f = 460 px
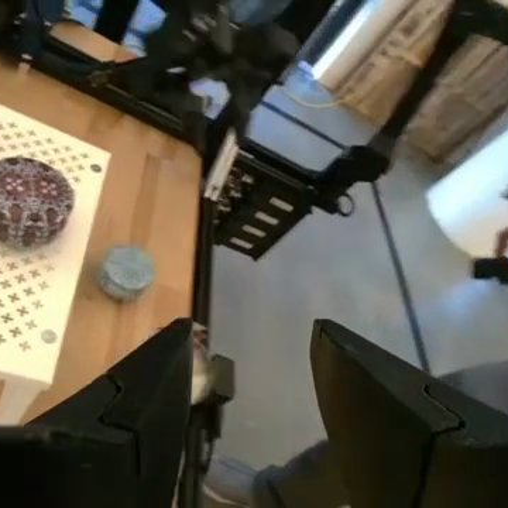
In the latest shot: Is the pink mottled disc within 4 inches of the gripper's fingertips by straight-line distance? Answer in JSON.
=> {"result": false}
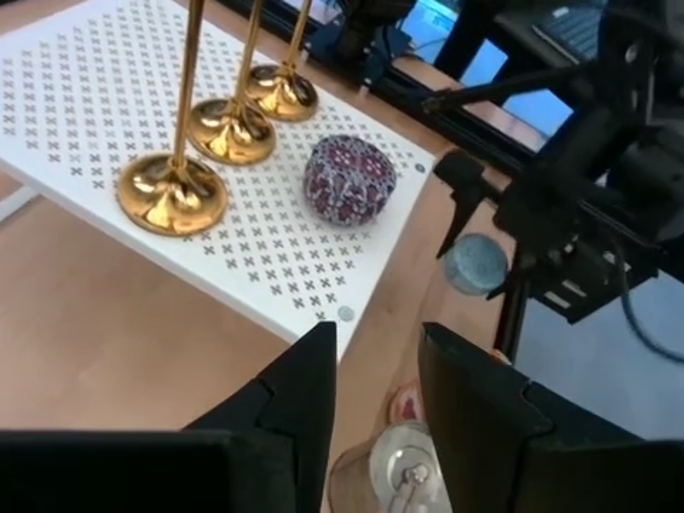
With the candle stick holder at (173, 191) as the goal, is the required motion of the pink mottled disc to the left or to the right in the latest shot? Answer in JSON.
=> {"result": "left"}
